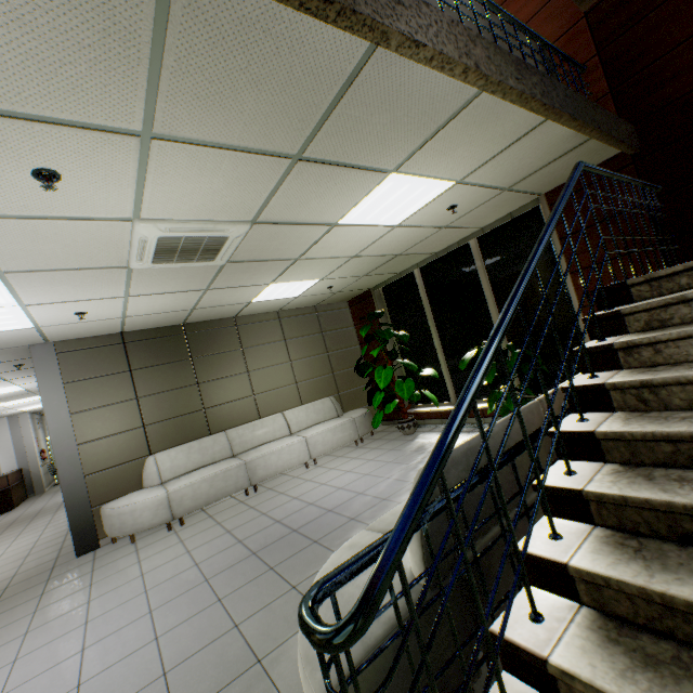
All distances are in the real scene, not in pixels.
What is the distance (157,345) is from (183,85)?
5.43 meters

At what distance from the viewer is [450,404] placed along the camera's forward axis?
714cm

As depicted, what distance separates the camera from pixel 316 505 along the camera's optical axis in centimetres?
464

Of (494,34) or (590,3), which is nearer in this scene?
(494,34)

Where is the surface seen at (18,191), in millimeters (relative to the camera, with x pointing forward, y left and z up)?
(2172, 2053, 974)

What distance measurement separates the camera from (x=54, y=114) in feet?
5.69

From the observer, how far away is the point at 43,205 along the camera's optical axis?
236 centimetres

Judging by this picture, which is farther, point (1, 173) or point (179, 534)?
point (179, 534)

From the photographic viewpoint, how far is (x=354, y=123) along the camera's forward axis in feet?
7.88

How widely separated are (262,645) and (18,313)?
439 cm

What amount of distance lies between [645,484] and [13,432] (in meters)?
19.1

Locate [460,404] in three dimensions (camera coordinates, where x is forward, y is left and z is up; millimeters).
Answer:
(1357, -448, -227)

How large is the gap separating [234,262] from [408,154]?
2.43 metres

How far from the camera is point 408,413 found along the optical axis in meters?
7.95

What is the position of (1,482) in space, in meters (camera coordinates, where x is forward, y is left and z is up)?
(11.33, 11.28, -4.44)

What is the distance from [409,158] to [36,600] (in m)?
6.34

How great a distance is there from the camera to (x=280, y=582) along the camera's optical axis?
10.1 ft

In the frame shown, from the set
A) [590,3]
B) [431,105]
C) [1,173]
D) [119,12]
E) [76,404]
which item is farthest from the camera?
[76,404]

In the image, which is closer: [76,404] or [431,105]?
[431,105]

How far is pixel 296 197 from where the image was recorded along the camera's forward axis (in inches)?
124

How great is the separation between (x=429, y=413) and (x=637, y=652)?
637 cm

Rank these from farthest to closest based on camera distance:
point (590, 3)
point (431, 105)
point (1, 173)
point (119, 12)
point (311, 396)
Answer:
1. point (311, 396)
2. point (590, 3)
3. point (431, 105)
4. point (1, 173)
5. point (119, 12)

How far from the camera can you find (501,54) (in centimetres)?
234
